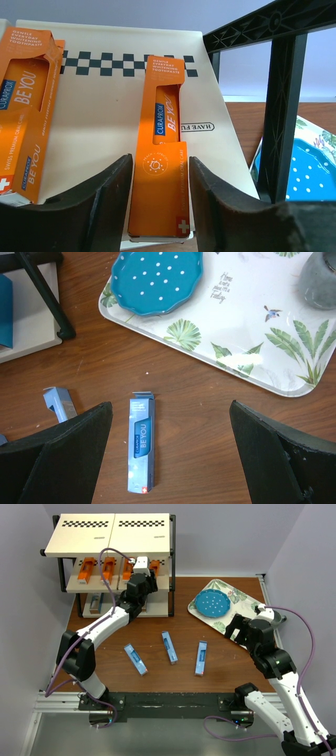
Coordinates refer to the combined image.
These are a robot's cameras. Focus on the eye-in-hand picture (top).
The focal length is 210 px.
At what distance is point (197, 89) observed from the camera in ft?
0.745

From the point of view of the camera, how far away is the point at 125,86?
21.6cm

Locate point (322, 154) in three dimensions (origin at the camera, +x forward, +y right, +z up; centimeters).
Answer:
(45.5, 34.0, -6.1)

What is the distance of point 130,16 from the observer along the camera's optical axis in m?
0.368

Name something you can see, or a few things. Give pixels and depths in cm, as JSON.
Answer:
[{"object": "orange carton", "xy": [161, 173], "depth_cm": 13.2}]

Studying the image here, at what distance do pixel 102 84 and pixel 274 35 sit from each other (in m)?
0.162

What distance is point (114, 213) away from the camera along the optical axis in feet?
0.330

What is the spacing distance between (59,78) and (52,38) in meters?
0.040

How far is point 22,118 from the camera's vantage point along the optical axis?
14.1cm

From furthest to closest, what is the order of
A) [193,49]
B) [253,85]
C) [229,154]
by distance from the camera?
1. [253,85]
2. [193,49]
3. [229,154]

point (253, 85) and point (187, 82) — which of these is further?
point (253, 85)

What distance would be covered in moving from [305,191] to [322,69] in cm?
33.5

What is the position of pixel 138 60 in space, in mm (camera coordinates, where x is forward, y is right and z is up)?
(239, -39, 79)

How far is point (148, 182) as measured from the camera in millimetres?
128

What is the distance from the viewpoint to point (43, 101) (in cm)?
16.8

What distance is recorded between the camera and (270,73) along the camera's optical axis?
17.1 cm

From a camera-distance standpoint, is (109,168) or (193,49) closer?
(109,168)

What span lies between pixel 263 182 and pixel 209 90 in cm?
10.9
